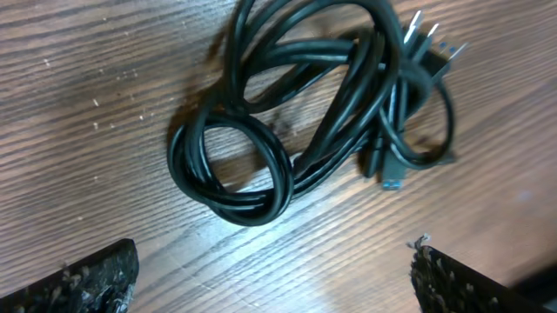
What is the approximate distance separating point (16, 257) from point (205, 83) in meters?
0.133

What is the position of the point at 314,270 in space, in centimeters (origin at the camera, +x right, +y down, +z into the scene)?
(2.5, 8.1, 20.1)

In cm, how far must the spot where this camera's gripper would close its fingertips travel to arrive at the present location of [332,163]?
7.7

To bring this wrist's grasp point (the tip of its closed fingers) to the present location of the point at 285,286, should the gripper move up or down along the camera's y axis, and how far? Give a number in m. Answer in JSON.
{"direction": "down", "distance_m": 0.058}

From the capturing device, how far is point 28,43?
0.375 ft

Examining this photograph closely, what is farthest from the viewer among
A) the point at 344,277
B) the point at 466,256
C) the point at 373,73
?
the point at 466,256

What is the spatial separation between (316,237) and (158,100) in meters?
0.129

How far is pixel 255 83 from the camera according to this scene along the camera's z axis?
14.3 cm

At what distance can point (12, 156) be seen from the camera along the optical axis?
0.419ft

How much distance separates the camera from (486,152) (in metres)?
0.202

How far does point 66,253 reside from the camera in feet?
0.493

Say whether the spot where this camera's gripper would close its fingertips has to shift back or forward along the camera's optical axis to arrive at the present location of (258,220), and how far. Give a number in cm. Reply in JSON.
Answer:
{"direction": "forward", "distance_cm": 5.3}

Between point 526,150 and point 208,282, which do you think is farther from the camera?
point 526,150

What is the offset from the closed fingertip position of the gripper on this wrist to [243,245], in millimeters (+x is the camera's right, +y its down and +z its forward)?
(-22, 22, 83)

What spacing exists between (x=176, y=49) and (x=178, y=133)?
3.9 cm

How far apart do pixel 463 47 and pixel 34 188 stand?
0.797 ft

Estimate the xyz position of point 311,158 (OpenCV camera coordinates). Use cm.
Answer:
(1.6, 0.1, 14.0)

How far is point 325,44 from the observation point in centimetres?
12.9

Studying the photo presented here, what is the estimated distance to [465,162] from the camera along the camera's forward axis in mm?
201

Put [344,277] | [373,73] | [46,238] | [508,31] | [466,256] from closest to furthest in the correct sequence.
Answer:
[373,73] → [46,238] → [508,31] → [344,277] → [466,256]

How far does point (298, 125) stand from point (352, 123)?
34 millimetres

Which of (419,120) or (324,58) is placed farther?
(419,120)

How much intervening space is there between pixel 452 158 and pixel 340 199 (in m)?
0.085

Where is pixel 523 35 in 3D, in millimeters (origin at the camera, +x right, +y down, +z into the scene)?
(151, -75, 174)

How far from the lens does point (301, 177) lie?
0.156m

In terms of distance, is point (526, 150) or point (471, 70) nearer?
point (471, 70)

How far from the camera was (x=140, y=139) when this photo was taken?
0.456 ft
